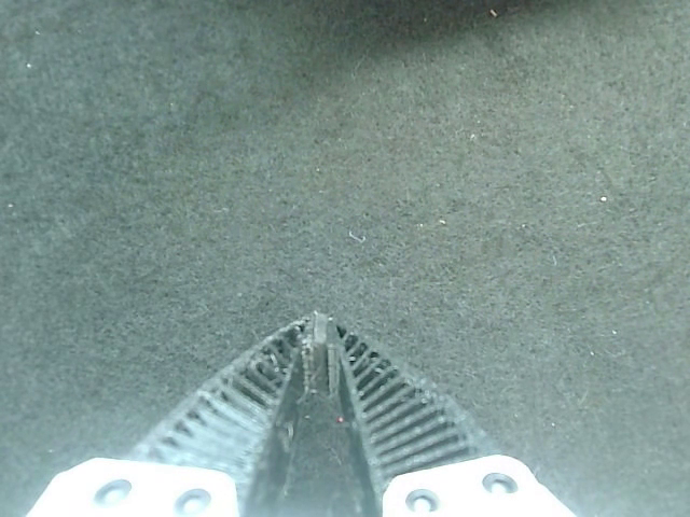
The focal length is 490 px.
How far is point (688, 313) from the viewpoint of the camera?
0.14 metres

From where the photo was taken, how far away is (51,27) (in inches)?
6.43

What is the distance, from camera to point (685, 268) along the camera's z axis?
0.14 m
